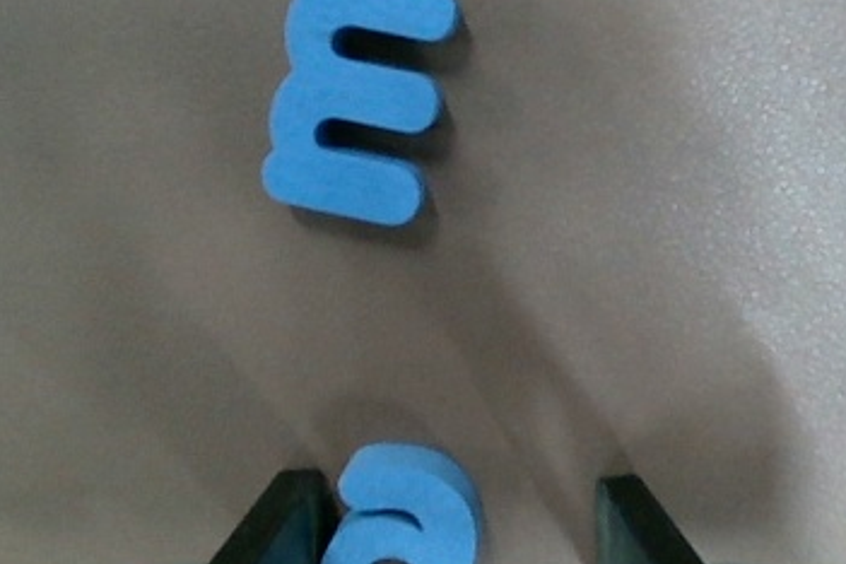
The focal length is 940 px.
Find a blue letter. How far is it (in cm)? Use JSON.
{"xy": [336, 179], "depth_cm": 13.8}
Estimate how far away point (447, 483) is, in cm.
14.0
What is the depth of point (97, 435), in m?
0.152
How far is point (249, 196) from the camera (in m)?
0.147
